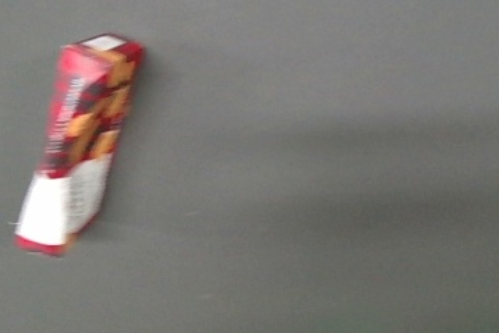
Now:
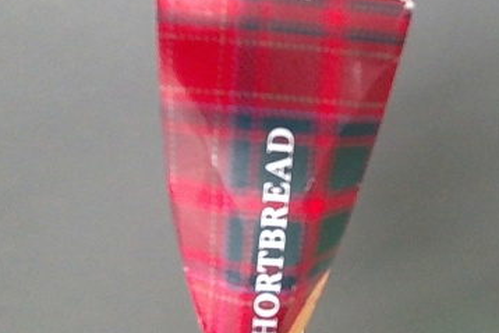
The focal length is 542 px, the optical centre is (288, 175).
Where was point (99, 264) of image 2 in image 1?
[22, 147]
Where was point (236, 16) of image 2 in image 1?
moved
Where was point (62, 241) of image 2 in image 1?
out of view
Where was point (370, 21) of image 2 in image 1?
moved
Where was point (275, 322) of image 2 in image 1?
moved
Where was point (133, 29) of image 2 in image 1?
out of view
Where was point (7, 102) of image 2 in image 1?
out of view
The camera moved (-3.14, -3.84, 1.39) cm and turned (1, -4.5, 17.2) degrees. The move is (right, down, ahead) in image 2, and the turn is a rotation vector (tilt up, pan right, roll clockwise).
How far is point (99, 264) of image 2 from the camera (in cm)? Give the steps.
Match in image 1: (22, 147)
Lens distortion: small
With the camera's turn undone = (22, 147) rotated by (-1, 4.5, -17.2) degrees = (77, 228)
Shift in y = 228 - 264 = -36 px
Pixels from centre = 228 - 175 = 53 px
Depth = (focal length * move down - pixels from centre * move ahead) / shift = (542 * (-3.84) - 53 * 1.39) / (-36) = (-2081.28 - 73.67) / (-36) = -2154.95 / (-36) = 59.9 cm
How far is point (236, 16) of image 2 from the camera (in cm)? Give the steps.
Match in image 1: it moved, so can't triangulate
Depth ~ 8.0 cm
